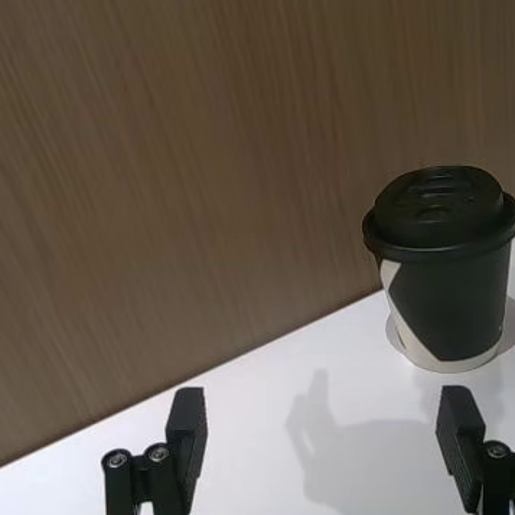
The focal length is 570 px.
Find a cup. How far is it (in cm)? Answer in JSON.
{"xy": [442, 224], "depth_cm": 29.5}
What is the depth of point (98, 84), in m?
0.31
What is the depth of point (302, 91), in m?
0.37
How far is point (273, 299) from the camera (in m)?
0.42
